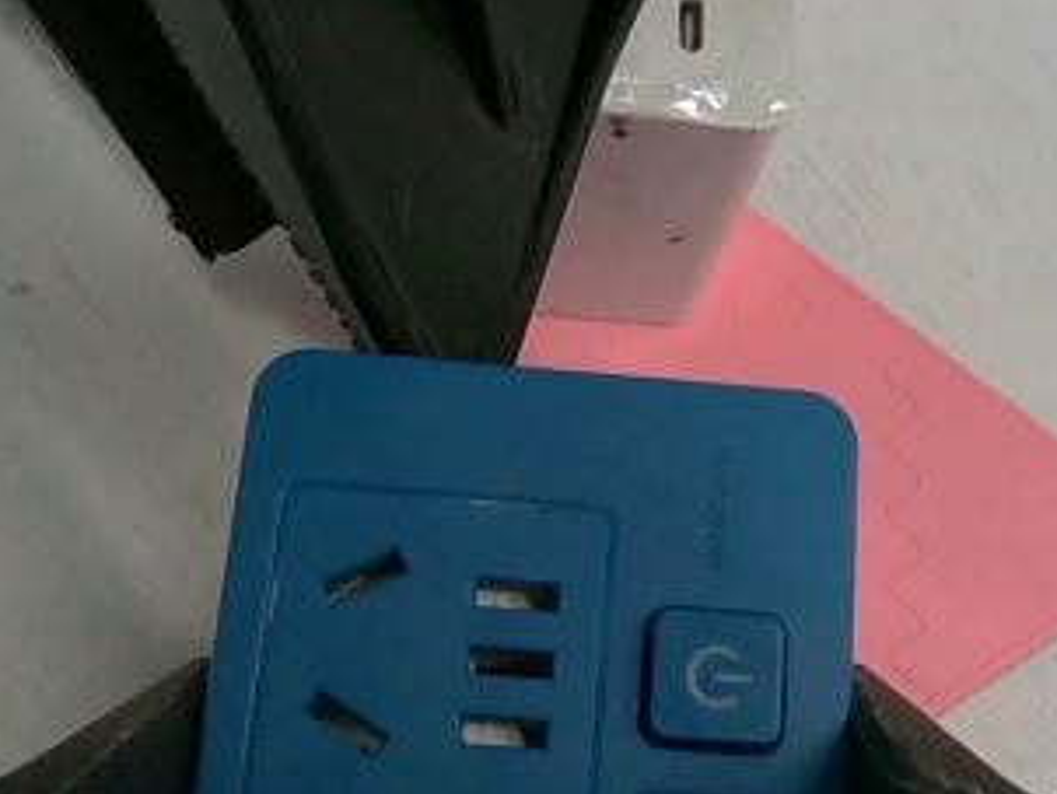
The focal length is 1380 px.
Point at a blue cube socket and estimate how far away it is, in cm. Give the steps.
Pixel: (530, 683)
Edge pixels: (215, 658), (849, 712)
Span in the image = √((849 - 215)² + (712 - 658)²) = 636 px
True span ≈ 5.7 cm
Distance from the camera = focal length · true span / span in the image = 1380 · 5.7 / 636 = 12.4 cm
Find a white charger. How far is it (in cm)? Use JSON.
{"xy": [694, 113], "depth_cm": 15.9}
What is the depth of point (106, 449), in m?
0.218
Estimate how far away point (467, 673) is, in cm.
12.2
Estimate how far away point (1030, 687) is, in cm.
26.3
